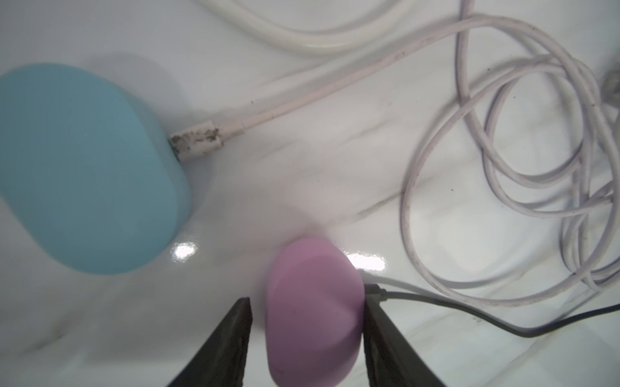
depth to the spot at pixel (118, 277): 0.088 m
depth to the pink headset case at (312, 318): 0.080 m
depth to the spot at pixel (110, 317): 0.089 m
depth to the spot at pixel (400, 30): 0.099 m
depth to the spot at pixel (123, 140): 0.062 m
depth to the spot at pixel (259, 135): 0.092 m
